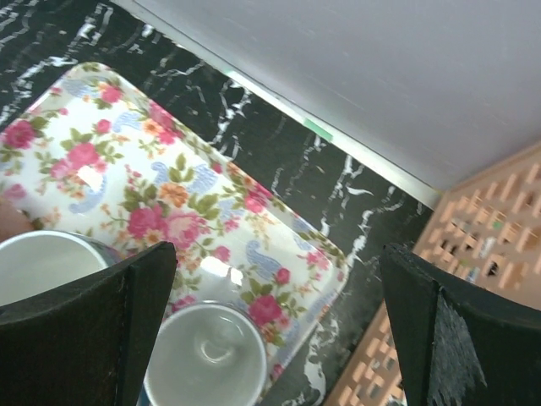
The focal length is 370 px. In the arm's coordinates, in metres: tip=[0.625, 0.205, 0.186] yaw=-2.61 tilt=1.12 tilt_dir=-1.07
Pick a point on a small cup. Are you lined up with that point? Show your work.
Small cup: pixel (208, 359)
Going straight down, the gripper lands at: (272, 275)
Offset right in the picture ≈ -0.049 m
Offset up in the picture ≈ -0.064 m
Picture right, in the arm's axes = (cos(yaw), sin(yaw)) = (cos(-2.61), sin(-2.61)) = (-0.862, -0.507)
Picture up, in the arm's axes = (-sin(yaw), cos(yaw)) = (0.507, -0.862)
Move = offset right * picture right + offset up * picture up = -0.049 * (-0.862, -0.507) + (-0.064) * (0.507, -0.862) = (0.010, 0.080) m
New position = tip + move = (0.625, 0.205) + (0.010, 0.080) = (0.635, 0.285) m
Length of the move = sqrt(0.010^2 + 0.080^2) = 0.081 m
Lined up (within 0.02 m)? 0.081 >= 0.02, so no
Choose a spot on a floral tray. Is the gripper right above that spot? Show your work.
Floral tray: pixel (113, 177)
Going straight down, the gripper lands at: (272, 275)
Offset right in the picture ≈ -0.135 m
Offset up in the picture ≈ 0.082 m
Picture right, in the arm's axes = (cos(yaw), sin(yaw)) = (cos(-2.61), sin(-2.61)) = (-0.862, -0.507)
Picture up, in the arm's axes = (-sin(yaw), cos(yaw)) = (0.507, -0.862)
Move = offset right * picture right + offset up * picture up = -0.135 * (-0.862, -0.507) + 0.082 * (0.507, -0.862) = (0.158, -0.002) m
New position = tip + move = (0.625, 0.205) + (0.158, -0.002) = (0.783, 0.203) m
Length of the move = sqrt(0.158^2 + (-0.002)^2) = 0.158 m
Lined up (within 0.02 m)? 0.158 >= 0.02, so no
